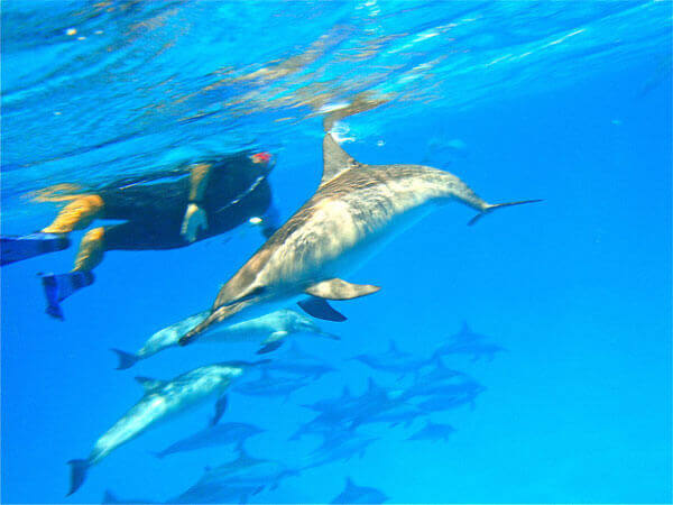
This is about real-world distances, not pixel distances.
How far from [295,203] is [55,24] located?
4933cm

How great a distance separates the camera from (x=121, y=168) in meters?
12.9

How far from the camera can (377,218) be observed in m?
5.07

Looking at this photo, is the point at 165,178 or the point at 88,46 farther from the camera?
the point at 165,178

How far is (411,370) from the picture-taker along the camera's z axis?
17953 mm

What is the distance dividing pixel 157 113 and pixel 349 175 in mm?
5838

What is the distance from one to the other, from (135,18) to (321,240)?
4.61m

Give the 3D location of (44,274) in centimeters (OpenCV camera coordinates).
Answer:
(-412, 31, 624)

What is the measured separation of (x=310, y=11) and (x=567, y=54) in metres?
14.7

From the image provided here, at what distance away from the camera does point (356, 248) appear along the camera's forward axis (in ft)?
15.2

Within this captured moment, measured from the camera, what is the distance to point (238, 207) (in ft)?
31.2

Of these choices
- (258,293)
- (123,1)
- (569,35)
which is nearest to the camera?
(258,293)

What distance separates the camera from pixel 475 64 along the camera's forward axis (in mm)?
15281

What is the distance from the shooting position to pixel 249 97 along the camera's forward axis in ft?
34.9

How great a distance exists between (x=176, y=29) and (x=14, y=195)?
388 inches

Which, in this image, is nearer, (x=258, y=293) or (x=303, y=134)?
(x=258, y=293)

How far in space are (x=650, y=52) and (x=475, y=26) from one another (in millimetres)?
18794

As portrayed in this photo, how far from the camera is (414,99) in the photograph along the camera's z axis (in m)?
18.0

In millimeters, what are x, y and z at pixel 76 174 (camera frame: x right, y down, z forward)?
(-7292, -2189, 12438)

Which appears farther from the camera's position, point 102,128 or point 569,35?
point 569,35

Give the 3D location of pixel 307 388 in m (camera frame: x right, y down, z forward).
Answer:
(-2.34, 11.14, 36.19)

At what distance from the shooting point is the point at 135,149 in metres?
11.6

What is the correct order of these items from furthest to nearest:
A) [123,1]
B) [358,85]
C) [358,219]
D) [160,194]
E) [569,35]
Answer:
[569,35] > [358,85] > [160,194] > [123,1] > [358,219]
